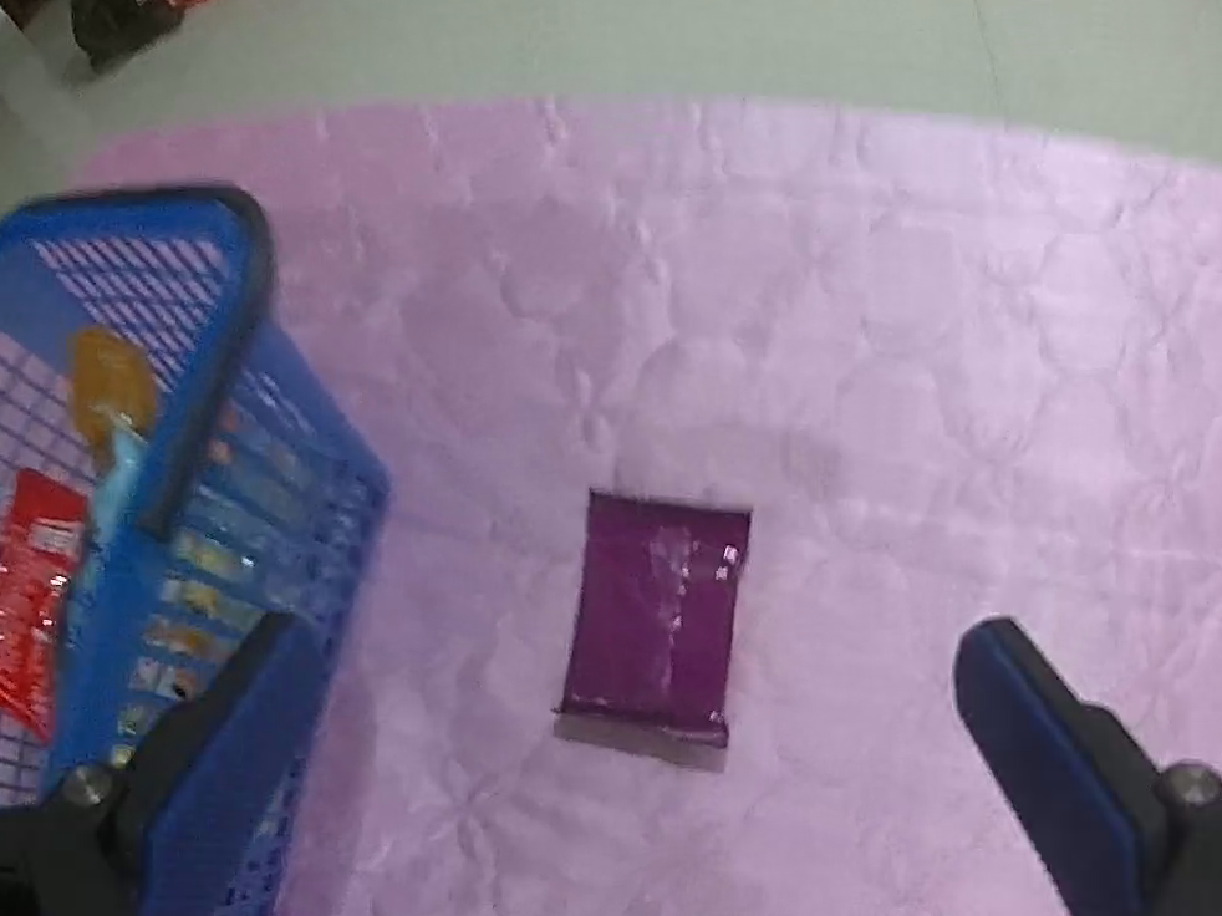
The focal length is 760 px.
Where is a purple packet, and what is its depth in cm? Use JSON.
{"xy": [657, 598], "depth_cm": 23.0}
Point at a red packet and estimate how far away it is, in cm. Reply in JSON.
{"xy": [14, 631], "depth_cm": 19.5}
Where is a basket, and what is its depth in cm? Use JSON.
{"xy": [256, 502], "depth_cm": 18.5}
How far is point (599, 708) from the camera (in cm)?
21.7
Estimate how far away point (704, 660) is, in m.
0.22
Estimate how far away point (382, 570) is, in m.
0.26
